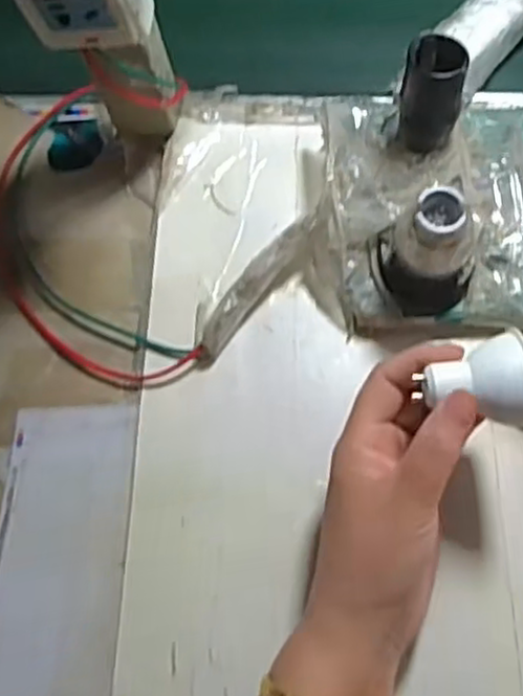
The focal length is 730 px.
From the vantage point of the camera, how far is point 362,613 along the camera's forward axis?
354 mm

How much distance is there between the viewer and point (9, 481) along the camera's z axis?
0.451m

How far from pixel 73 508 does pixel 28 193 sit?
0.207 metres

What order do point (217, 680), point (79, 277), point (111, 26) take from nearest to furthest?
point (111, 26)
point (217, 680)
point (79, 277)

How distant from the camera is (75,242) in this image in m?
0.493

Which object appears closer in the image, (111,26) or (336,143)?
(111,26)

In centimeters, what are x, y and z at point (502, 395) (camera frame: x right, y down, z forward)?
(11.3, 2.1, 34.2)

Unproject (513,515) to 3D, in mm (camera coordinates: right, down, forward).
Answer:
(139, 88, 415)

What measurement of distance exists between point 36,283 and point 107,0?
0.693 ft

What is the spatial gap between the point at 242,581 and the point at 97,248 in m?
0.216

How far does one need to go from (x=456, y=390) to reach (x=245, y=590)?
0.512 feet

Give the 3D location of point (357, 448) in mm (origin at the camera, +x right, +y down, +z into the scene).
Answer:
(48, 45, 371)

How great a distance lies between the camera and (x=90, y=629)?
16.75 inches

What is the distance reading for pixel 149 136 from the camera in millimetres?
485

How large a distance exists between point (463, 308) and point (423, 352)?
0.077 m

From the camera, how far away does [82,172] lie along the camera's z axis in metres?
0.504

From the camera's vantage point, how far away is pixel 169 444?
1.458ft

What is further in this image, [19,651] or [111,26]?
[19,651]

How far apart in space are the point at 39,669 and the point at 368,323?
0.235 metres

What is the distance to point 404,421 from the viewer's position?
0.390 meters

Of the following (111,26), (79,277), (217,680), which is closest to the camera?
(111,26)

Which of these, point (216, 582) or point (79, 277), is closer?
point (216, 582)

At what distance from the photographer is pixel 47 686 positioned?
42.1cm
